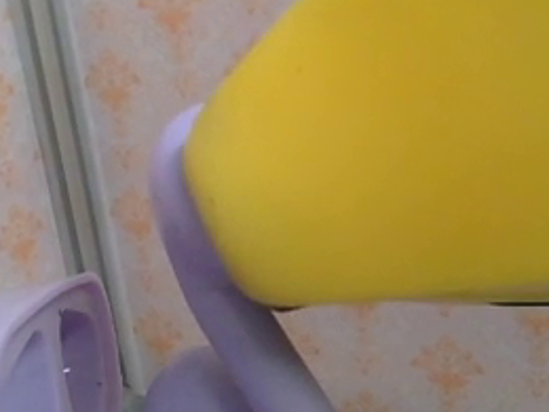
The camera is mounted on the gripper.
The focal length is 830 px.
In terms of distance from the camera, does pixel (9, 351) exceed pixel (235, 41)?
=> no
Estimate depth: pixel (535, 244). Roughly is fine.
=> 5 cm
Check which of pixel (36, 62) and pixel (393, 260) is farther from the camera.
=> pixel (36, 62)
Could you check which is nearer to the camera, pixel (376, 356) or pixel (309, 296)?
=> pixel (309, 296)
